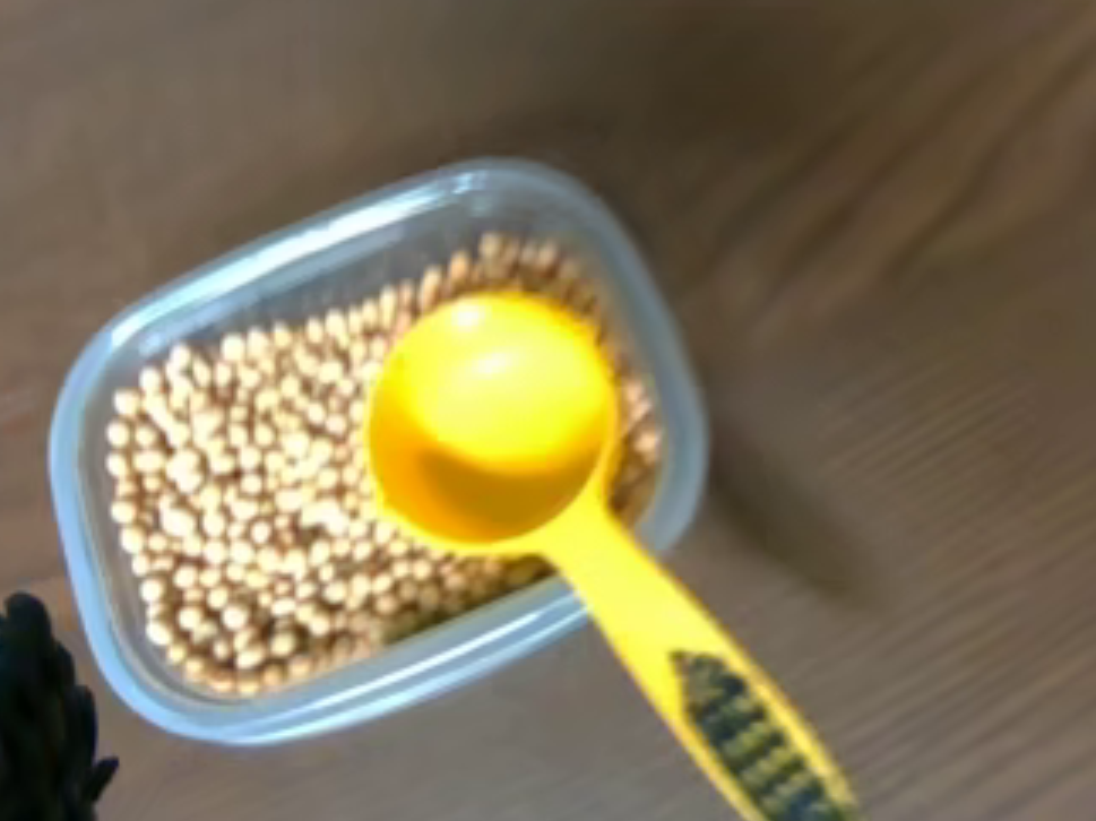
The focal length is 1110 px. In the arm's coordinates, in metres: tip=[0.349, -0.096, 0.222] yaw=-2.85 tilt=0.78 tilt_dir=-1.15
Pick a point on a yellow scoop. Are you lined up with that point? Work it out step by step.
Yellow scoop: at (490, 405)
Where the gripper would land if it went straight down: (678, 683)
Gap right in the image ≈ -0.047 m
Gap up in the image ≈ 0.066 m
Image right, in the arm's axes = (cos(yaw), sin(yaw)) = (cos(-2.85), sin(-2.85)) = (-0.958, -0.287)
Image up, in the arm's axes = (-sin(yaw), cos(yaw)) = (0.287, -0.958)
Move = gap right × image right + gap up × image up = -0.047 × (-0.958, -0.287) + 0.066 × (0.287, -0.958) = (0.064, -0.050) m
Target = tip + move = (0.349, -0.096) + (0.064, -0.050) = (0.413, -0.146) m
Distance to move = √(0.064² + (-0.050)²) = 0.081 m
Lined up (within 0.02 m)? 0.081 ≥ 0.02, so no
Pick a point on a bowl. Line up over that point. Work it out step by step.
Bowl: at (371, 242)
Where the gripper would land if it went straight down: (678, 683)
Gap right in the image ≈ -0.080 m
Gap up in the image ≈ 0.110 m
Image right, in the arm's axes = (cos(yaw), sin(yaw)) = (cos(-2.85), sin(-2.85)) = (-0.958, -0.287)
Image up, in the arm's axes = (-sin(yaw), cos(yaw)) = (0.287, -0.958)
Move = gap right × image right + gap up × image up = -0.080 × (-0.958, -0.287) + 0.110 × (0.287, -0.958) = (0.108, -0.082) m
Target = tip + move = (0.349, -0.096) + (0.108, -0.082) = (0.457, -0.178) m
Distance to move = √(0.108² + (-0.082)²) = 0.136 m
Lined up before the move (within 0.02 m)? 0.136 ≥ 0.02, so no
